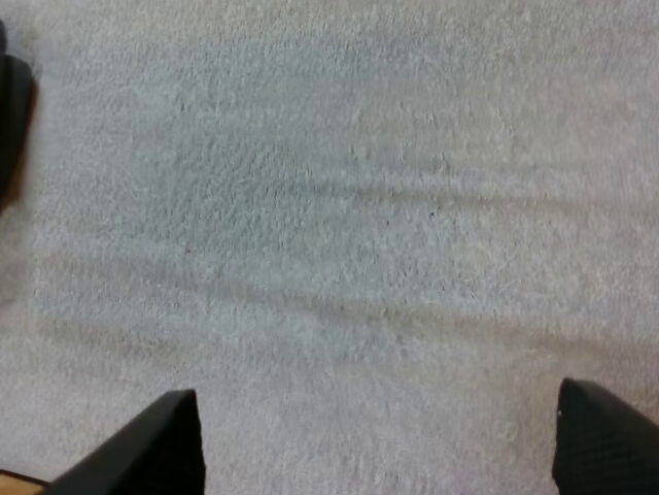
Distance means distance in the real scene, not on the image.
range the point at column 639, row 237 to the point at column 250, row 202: 22.1 centimeters
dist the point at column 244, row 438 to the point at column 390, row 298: 11.7 centimeters
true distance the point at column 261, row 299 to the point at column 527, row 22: 22.0 centimeters
